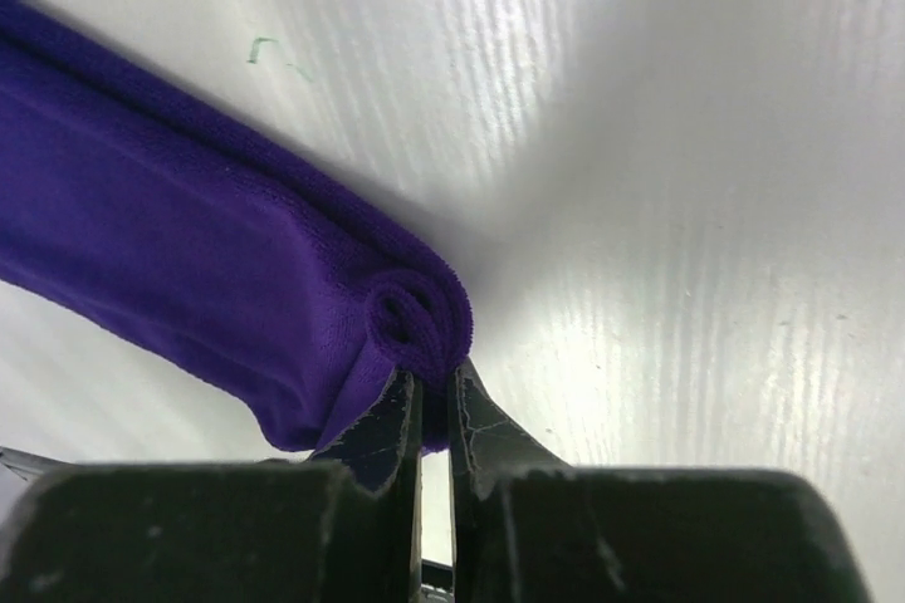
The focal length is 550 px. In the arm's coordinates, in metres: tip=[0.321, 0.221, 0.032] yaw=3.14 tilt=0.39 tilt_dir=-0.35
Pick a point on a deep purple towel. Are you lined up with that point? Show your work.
Deep purple towel: pixel (98, 191)
Going straight down, the gripper lands at: (466, 304)
Offset right in the picture ≈ -0.124 m
Offset up in the picture ≈ 0.021 m
Picture right, in the arm's axes = (cos(yaw), sin(yaw)) = (cos(3.14), sin(3.14)) = (-1.000, 0.002)
Picture up, in the arm's axes = (-sin(yaw), cos(yaw)) = (-0.002, -1.000)
Move = offset right * picture right + offset up * picture up = -0.124 * (-1.000, 0.002) + 0.021 * (-0.002, -1.000) = (0.124, -0.021) m
New position = tip + move = (0.321, 0.221) + (0.124, -0.021) = (0.445, 0.200) m
Length of the move = sqrt(0.124^2 + (-0.021)^2) = 0.126 m
Lined up (within 0.02 m)? 0.126 >= 0.02, so no
